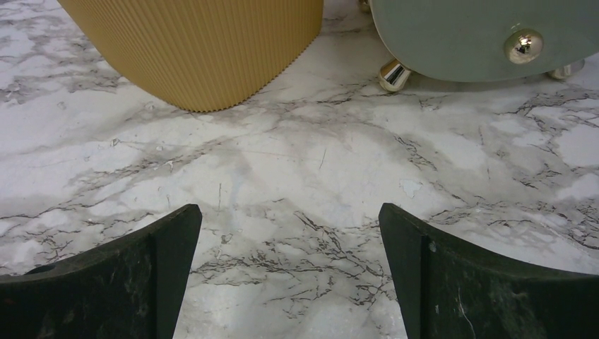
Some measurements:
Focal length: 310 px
Q: Tell me the distance from the viewpoint to the spot at x=168, y=134.
A: About 10.3 inches.
Q: The spot at x=168, y=134 and the spot at x=285, y=73: distance?
A: About 4.8 inches.
Q: What's the camera's distance to the spot at x=61, y=242?
A: About 8.4 inches.
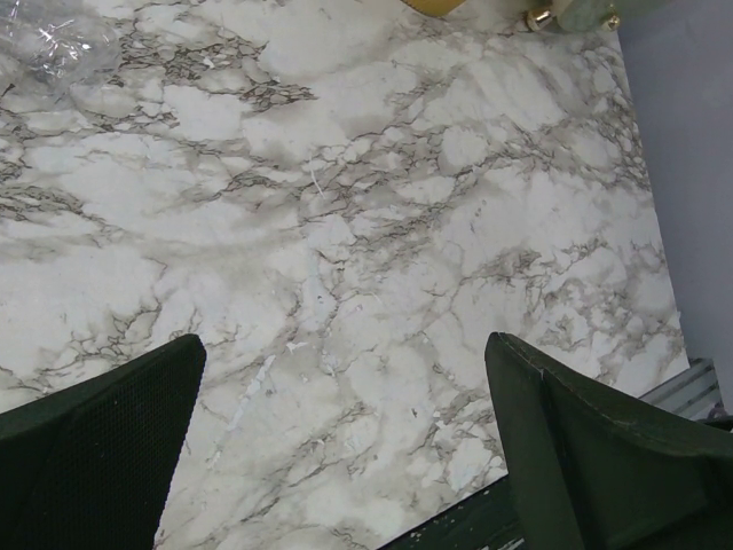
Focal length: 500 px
Q: Tell me the distance from the viewpoint to the spot at x=388, y=450.
A: About 16.4 inches.
Q: The spot at x=333, y=214 and the spot at x=139, y=526: distance?
A: About 13.0 inches.
Q: What's the camera's distance to the spot at x=639, y=295?
A: About 26.7 inches.
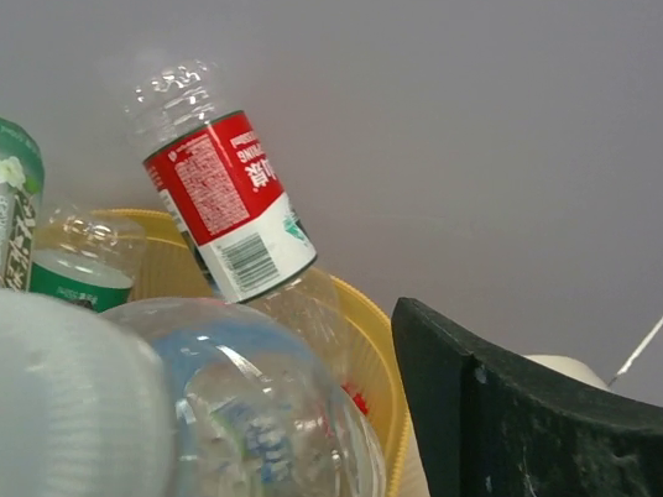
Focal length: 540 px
Q: Tell me the distance from the viewpoint to the spot at x=370, y=289.
A: About 17.4 inches.
Q: The spot at x=31, y=16 and the spot at x=509, y=408: distance?
A: About 12.1 inches.
Q: What's the camera's distance to the spot at x=509, y=408?
A: About 3.3 inches.
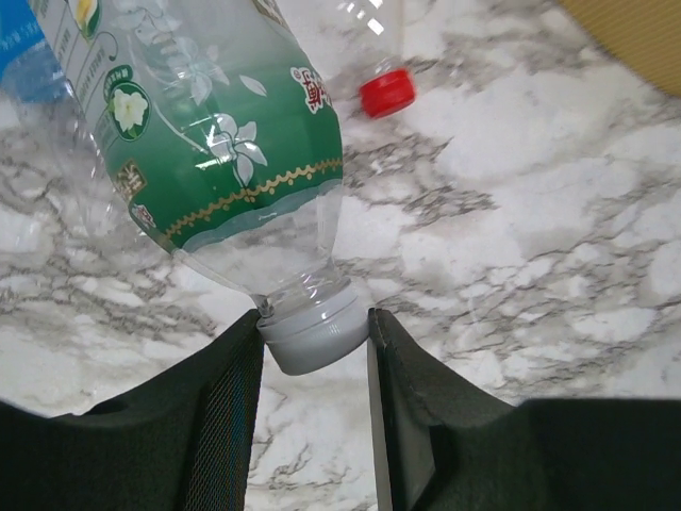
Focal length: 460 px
Q: Tell me the distance from the viewpoint to the spot at x=583, y=297.
A: About 13.6 inches.
Q: The spot at x=193, y=330 and the spot at x=427, y=282: distance?
A: About 6.1 inches.
Q: What's the camera's distance to the spot at x=333, y=44?
A: About 11.7 inches.
